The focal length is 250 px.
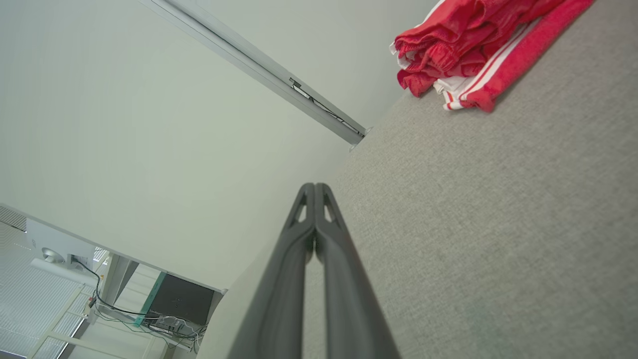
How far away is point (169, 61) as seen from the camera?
617 millimetres

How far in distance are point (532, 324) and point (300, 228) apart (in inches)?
5.61

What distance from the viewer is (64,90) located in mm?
655

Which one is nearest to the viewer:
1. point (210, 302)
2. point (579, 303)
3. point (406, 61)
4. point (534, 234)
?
point (579, 303)

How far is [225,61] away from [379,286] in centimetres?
63.0

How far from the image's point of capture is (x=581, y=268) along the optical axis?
0.118 metres

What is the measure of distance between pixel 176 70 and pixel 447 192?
0.700m

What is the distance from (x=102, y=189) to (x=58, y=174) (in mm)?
153

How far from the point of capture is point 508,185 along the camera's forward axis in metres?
0.169

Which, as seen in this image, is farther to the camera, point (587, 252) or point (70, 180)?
point (70, 180)

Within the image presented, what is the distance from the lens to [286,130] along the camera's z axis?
0.725 metres

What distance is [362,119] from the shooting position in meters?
0.709

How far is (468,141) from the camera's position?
21.7cm

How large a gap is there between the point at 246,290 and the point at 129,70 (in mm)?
635

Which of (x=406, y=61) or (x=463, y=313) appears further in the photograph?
(x=406, y=61)

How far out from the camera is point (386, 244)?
233 millimetres

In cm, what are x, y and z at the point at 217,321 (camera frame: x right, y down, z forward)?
(-25.2, 36.7, 60.4)

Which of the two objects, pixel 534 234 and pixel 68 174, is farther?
pixel 68 174

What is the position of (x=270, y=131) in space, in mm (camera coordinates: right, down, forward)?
(-138, -133, 727)

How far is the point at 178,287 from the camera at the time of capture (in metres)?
2.235

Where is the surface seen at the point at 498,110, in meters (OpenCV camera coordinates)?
(0.156, -0.056, 0.206)

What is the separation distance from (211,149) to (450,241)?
2.405 ft

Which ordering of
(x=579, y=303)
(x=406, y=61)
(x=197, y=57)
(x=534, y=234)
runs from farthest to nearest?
(x=197, y=57)
(x=406, y=61)
(x=534, y=234)
(x=579, y=303)
